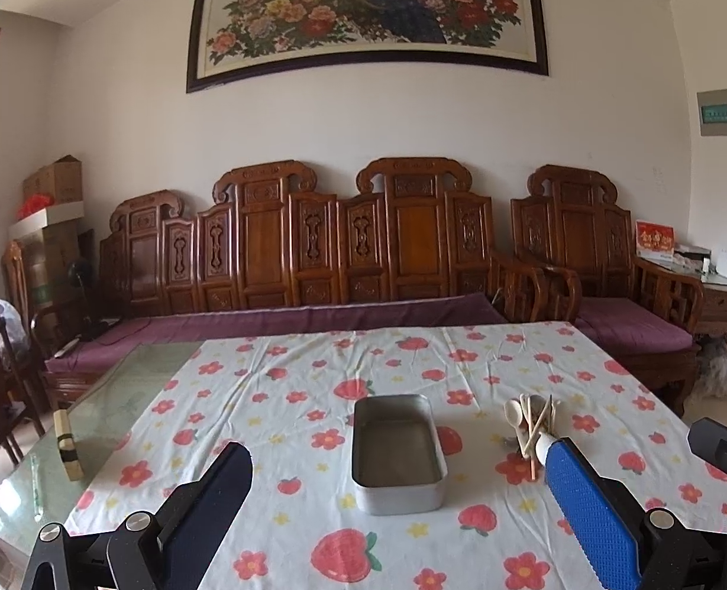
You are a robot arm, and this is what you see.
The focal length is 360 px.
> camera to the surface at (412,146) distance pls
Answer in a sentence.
The surface at (412,146) sits about 5.2ft away.
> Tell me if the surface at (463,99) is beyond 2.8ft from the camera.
yes
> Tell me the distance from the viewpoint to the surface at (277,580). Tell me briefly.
Approximately 1.0ft.
